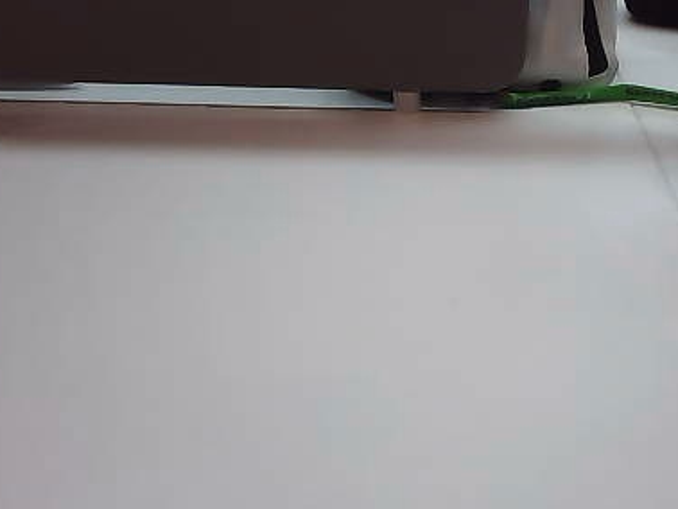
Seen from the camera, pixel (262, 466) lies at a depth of 33.4 centimetres.
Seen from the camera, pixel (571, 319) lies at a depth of 41.2 centimetres.
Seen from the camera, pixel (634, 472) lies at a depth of 31.4 centimetres.
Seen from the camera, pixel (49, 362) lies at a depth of 40.9 centimetres.
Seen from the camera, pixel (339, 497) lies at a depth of 31.5 centimetres.
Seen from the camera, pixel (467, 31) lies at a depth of 65.8 centimetres.
